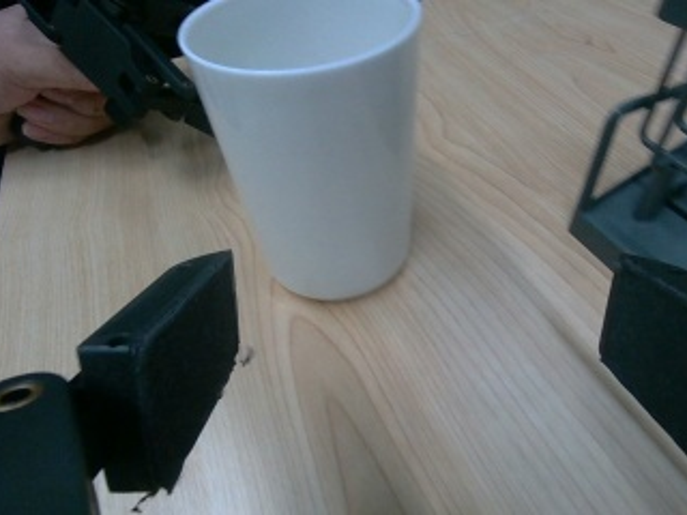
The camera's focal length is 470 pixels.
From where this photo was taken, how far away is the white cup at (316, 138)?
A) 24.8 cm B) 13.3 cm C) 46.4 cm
B

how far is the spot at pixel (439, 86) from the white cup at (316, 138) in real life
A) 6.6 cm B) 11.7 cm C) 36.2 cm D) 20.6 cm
D

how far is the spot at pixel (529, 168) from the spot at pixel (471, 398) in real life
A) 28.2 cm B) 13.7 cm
B

